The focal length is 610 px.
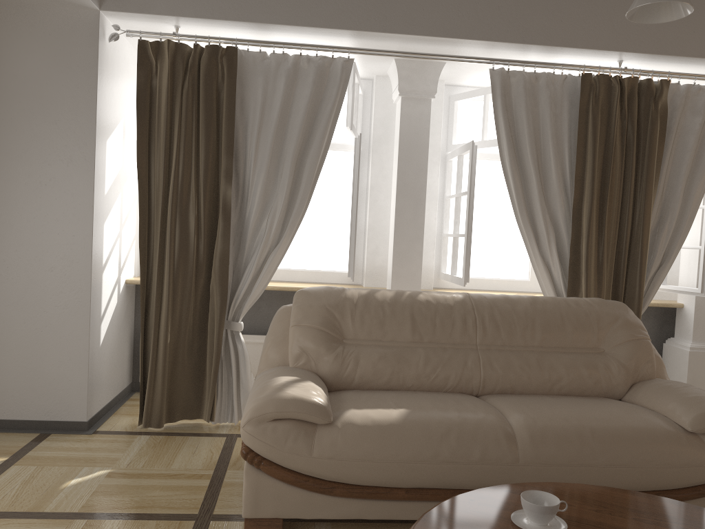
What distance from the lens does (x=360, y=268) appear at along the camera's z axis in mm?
4480

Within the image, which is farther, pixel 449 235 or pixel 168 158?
pixel 449 235

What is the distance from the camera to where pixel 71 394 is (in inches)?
133

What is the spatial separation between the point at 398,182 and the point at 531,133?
0.87 m

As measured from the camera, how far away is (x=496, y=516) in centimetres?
173

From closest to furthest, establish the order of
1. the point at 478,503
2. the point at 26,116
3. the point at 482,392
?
the point at 478,503
the point at 482,392
the point at 26,116

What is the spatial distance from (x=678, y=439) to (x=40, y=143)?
338cm

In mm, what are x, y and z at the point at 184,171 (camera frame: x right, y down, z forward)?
(-952, -527, 3452)

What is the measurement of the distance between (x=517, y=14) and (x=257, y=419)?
105 inches

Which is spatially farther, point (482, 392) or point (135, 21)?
point (135, 21)

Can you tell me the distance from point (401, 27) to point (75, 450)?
9.34ft

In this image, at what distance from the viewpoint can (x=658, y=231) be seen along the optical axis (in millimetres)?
3809

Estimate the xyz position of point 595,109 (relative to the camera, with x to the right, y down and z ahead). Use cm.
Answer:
(144, -92, 362)

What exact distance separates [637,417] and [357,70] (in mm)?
2590

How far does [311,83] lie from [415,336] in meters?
1.63

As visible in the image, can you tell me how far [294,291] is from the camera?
410 centimetres

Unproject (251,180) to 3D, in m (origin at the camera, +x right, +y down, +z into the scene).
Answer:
(-0.59, -0.49, 3.57)

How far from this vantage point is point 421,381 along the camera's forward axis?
2.82 m

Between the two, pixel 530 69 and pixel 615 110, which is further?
pixel 530 69

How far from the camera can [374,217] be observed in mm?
4359

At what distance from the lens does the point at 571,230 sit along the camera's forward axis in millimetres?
3669

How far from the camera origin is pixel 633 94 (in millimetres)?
3670

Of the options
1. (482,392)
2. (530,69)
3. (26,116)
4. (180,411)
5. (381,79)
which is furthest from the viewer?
(381,79)
